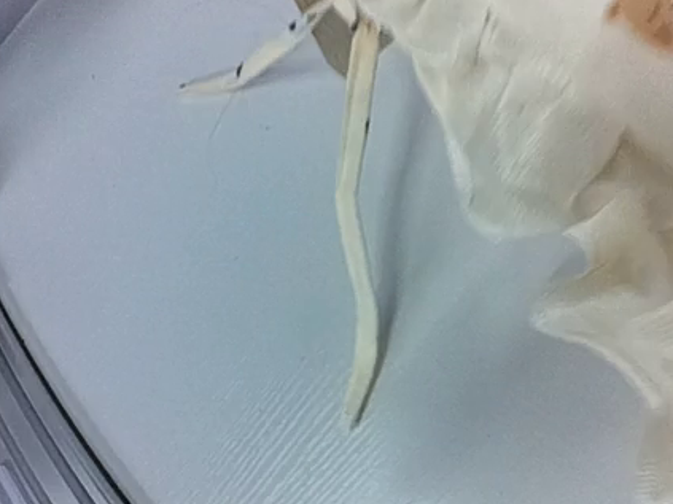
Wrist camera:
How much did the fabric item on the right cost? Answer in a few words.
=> Can't tell from the photo.
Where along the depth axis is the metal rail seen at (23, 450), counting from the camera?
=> 29.9 cm
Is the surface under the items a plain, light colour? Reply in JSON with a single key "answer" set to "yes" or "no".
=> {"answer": "yes"}
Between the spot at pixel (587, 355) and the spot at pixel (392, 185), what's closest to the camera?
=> the spot at pixel (587, 355)
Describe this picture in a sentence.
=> A pale, ruffled piece of fabric with thin cream strips that have small dark marks lies on a light bluish-grey surface, with a metallic edge at the lower left.
